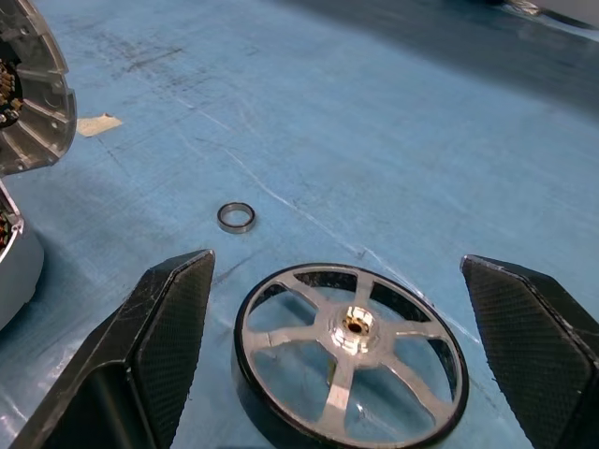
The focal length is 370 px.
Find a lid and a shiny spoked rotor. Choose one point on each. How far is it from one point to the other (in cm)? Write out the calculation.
Lid: at (38, 112), depth ≈ 13.9 cm
Shiny spoked rotor: at (358, 337), depth ≈ 13.0 cm
Difference in the image plane ≈ 14.6 cm
Depth difference = 13.9 - 13.0 = 0.9 cm
Total distance = sqrt(difference in the image plane^2 + depth difference^2) = sqrt(14.6^2 + 0.9^2) = 14.6 cm
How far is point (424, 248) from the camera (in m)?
0.195
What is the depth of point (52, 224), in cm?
18.5
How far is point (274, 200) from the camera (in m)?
0.212
